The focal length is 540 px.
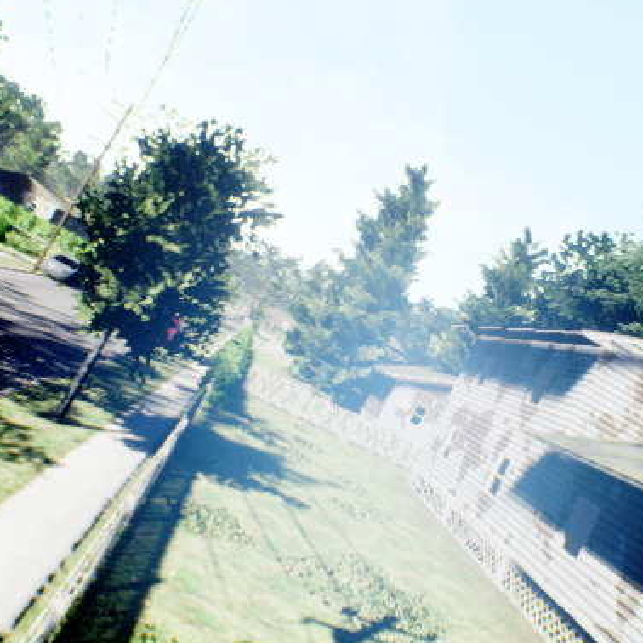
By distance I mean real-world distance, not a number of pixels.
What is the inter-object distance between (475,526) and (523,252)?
32.4 m

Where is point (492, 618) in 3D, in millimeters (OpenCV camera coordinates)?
(4246, 7308, 12927)

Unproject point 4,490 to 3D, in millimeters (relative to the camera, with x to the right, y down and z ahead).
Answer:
(-4453, 2432, 8531)

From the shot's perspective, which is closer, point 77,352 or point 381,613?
point 381,613

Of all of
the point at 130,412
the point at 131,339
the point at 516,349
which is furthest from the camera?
the point at 516,349

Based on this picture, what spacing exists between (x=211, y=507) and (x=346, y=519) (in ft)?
16.7

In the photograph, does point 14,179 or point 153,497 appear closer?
point 153,497

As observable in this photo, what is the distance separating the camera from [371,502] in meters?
18.4

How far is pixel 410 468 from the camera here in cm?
3182

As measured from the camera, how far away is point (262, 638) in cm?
784

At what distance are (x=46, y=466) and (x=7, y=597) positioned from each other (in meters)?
3.80

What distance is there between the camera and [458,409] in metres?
24.3

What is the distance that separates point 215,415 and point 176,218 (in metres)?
10.7

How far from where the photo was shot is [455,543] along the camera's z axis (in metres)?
18.7

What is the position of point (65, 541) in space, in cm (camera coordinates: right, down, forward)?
(-338, 298, 792)

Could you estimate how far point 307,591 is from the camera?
9.91m

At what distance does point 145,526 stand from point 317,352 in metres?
36.3

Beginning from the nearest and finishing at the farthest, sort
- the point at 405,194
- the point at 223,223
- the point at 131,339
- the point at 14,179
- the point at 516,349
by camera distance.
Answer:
the point at 223,223 < the point at 131,339 < the point at 516,349 < the point at 405,194 < the point at 14,179

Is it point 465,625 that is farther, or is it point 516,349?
point 516,349

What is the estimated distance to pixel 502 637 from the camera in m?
12.0

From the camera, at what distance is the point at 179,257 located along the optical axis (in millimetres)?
10945

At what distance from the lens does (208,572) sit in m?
9.01

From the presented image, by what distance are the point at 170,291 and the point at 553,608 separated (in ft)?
39.6
